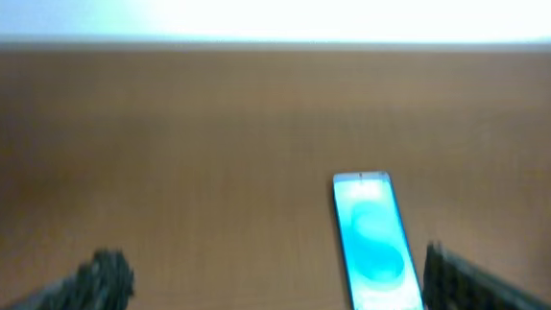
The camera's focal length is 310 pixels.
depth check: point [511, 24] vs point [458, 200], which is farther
point [511, 24]
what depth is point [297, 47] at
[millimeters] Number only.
513
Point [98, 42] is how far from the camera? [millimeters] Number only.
496
